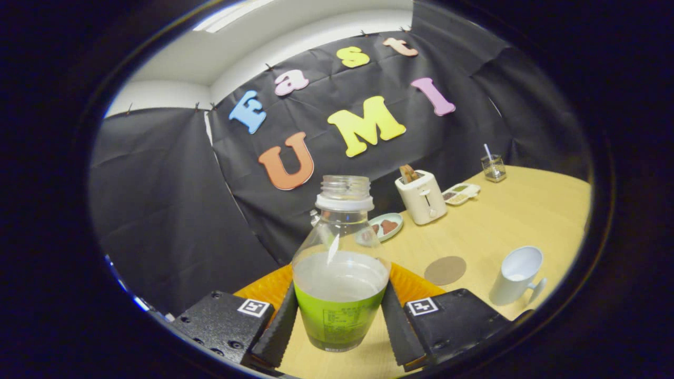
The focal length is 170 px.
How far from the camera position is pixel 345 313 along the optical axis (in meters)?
0.08

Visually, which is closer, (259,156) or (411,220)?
(411,220)

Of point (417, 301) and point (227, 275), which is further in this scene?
point (227, 275)

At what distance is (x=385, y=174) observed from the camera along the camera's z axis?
32.41 inches

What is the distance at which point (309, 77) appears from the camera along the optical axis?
796mm

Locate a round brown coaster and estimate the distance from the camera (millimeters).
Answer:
(445, 270), 287 millimeters

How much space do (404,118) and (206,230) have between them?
1213mm

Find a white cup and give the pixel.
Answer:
(518, 275)

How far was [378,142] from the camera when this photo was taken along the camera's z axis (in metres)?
0.81

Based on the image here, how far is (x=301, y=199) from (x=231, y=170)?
1.675ft

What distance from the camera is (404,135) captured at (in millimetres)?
779

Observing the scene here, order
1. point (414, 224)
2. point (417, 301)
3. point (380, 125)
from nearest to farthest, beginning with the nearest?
point (417, 301) → point (414, 224) → point (380, 125)

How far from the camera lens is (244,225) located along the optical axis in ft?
2.82

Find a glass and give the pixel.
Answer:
(493, 168)

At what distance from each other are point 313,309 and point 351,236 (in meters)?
0.06

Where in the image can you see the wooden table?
(506, 220)

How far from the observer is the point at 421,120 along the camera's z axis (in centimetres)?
73.9

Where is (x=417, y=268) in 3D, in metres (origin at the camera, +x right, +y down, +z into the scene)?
(0.188, 0.214, 0.350)

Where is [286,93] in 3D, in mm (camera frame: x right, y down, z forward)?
(-342, -704, 837)

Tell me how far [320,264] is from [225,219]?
0.93m

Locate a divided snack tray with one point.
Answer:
(462, 193)

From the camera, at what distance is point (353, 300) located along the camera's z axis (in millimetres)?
79

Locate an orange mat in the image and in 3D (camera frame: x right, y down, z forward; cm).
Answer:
(416, 284), at (5.0, 7.1, 9.0)
